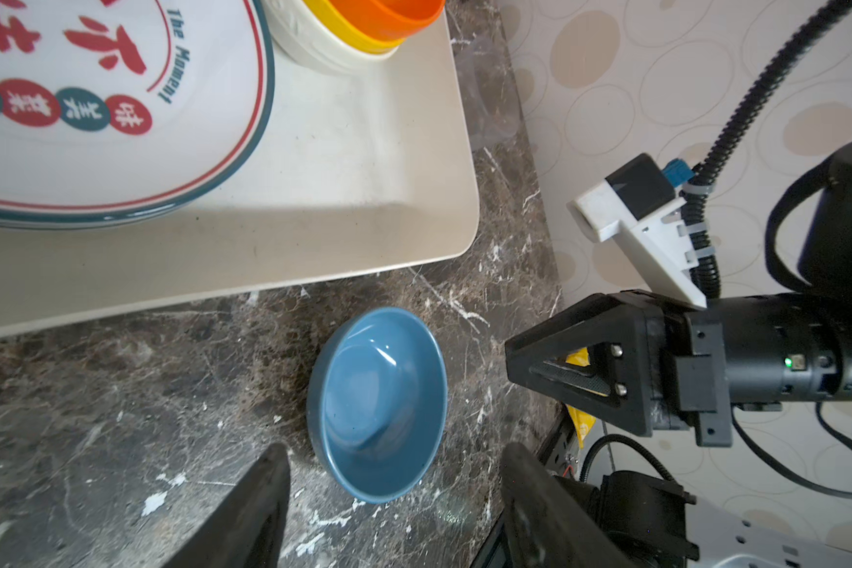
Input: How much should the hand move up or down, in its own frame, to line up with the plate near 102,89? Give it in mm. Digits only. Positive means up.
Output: 91
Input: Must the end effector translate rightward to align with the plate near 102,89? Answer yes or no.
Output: No
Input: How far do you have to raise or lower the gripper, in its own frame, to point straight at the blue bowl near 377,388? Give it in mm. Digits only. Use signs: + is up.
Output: -103
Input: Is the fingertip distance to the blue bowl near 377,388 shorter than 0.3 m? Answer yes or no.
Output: Yes
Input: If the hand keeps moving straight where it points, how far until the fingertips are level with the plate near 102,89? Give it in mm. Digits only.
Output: 112
